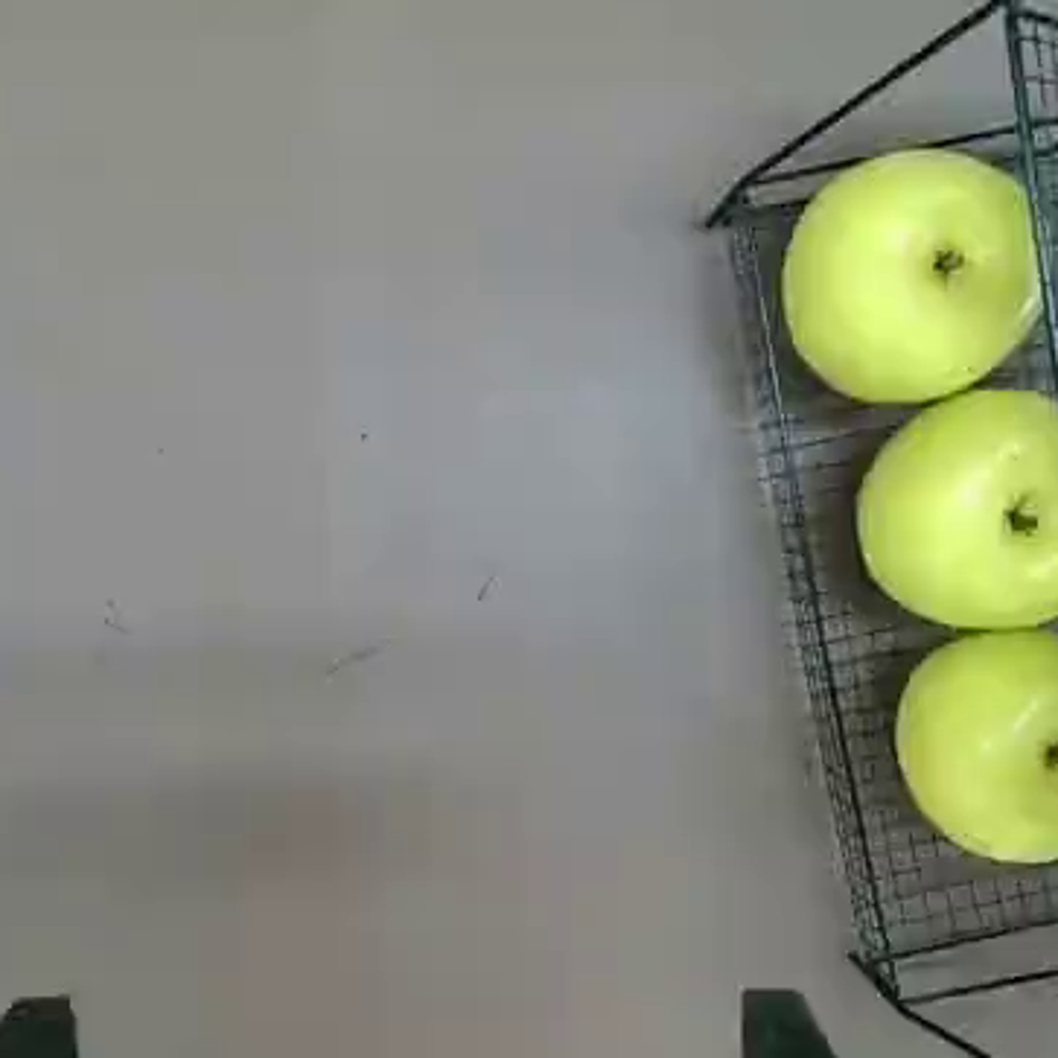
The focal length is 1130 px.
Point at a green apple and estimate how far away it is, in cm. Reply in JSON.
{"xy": [907, 266], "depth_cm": 46.9}
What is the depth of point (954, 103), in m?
0.56
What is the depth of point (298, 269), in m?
0.57
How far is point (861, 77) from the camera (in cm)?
56.3
